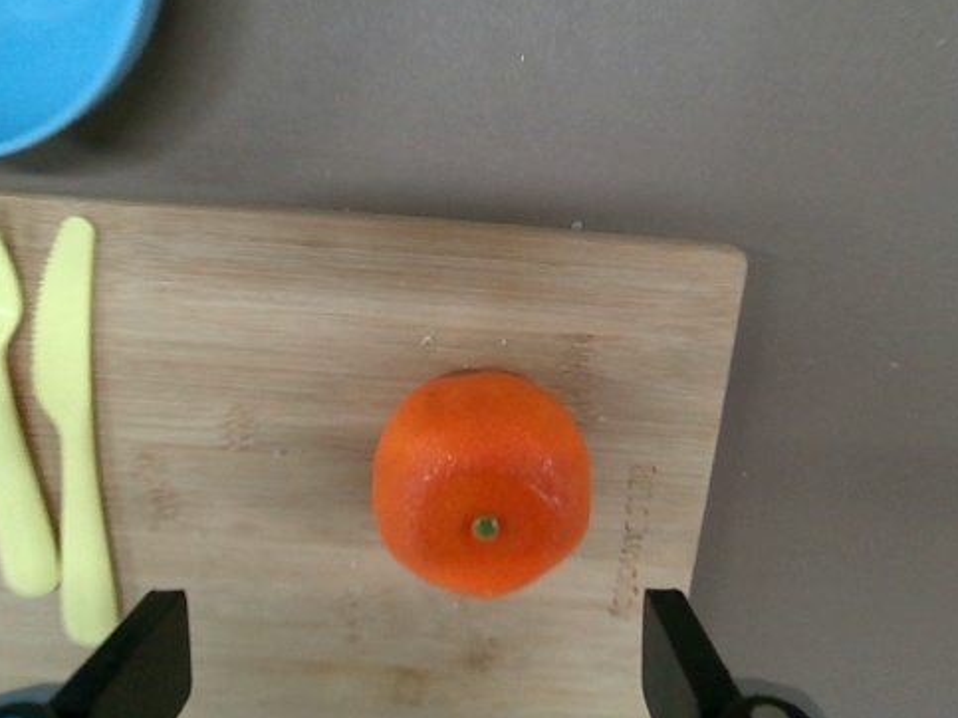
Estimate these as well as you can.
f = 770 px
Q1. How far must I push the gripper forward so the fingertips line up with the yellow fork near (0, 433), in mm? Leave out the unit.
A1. 119

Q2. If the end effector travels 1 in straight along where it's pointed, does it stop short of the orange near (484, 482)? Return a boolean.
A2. true

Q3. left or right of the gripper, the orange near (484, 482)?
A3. right

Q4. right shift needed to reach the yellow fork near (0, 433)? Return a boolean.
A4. false

